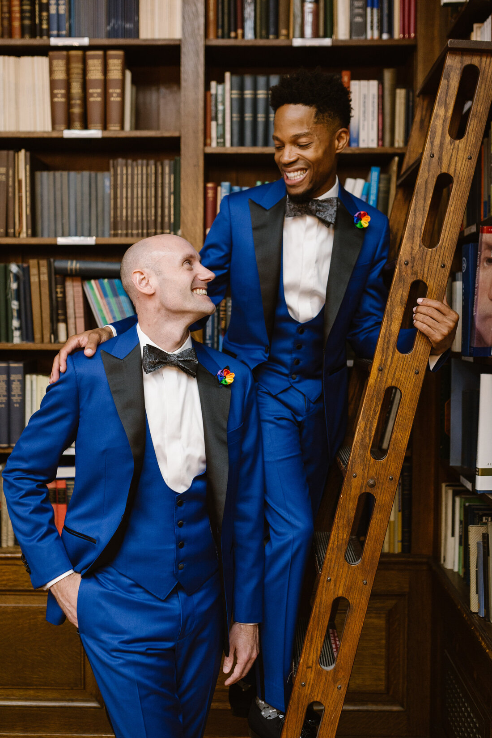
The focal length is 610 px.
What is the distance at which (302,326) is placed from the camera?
5.53 feet

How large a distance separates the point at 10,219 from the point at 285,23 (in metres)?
1.28

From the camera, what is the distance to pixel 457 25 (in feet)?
5.91

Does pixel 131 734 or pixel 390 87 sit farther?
pixel 390 87

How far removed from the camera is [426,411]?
231 cm

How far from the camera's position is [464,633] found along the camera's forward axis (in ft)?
6.38

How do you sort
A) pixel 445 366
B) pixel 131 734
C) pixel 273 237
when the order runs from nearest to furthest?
pixel 131 734
pixel 273 237
pixel 445 366

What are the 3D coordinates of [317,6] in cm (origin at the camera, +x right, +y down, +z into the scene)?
(27, -135, 225)

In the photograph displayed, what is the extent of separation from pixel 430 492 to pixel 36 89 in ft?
7.05

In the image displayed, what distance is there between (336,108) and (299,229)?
13.2 inches

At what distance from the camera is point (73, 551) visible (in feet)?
4.54

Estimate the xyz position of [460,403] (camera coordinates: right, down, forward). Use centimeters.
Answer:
(70, 11, 199)

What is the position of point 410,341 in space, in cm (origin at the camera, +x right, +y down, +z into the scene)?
(44, -8, 164)

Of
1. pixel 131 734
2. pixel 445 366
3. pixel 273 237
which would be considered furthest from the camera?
pixel 445 366

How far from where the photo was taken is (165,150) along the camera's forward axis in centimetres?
254

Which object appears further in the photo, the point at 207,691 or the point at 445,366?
the point at 445,366

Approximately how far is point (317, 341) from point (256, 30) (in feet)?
4.34

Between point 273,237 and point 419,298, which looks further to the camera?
point 273,237

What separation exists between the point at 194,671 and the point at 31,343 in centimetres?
142

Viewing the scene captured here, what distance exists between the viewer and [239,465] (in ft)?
4.80

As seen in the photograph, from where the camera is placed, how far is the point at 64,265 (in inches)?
92.0

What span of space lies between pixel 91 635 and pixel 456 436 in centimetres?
129

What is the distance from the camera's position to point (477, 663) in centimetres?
181
